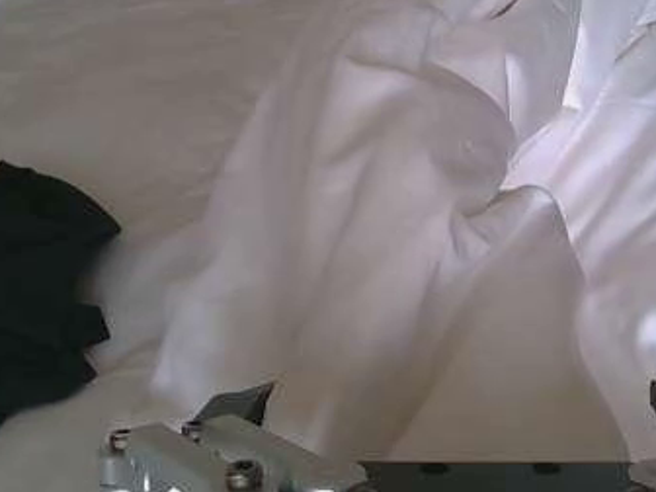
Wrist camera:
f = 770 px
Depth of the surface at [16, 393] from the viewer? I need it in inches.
16.2 inches
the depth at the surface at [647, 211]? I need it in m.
0.378 metres
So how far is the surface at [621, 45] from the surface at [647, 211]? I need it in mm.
160 millimetres
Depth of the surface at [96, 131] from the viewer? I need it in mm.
777 millimetres
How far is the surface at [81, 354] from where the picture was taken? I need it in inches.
17.8 inches
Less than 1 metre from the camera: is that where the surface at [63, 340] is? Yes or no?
yes
